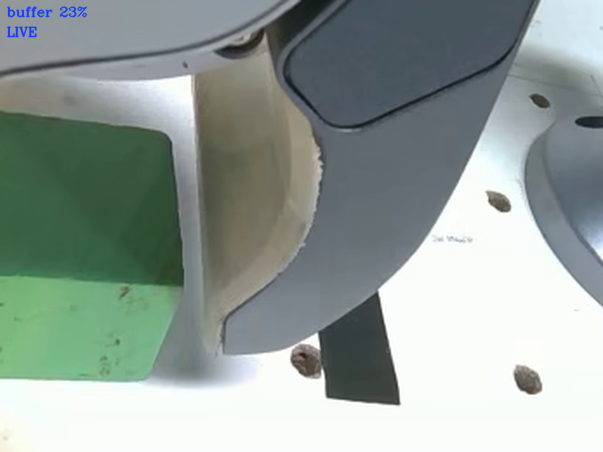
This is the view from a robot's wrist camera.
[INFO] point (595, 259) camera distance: 8.7 inches
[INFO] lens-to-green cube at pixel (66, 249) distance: 4.6 inches
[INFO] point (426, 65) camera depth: 2.9 inches
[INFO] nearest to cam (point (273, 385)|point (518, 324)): point (273, 385)
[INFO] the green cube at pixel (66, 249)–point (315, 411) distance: 3.0 inches
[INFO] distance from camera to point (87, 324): 4.8 inches
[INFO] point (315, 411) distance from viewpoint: 6.4 inches
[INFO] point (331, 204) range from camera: 3.4 inches
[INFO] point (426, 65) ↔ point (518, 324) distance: 5.8 inches
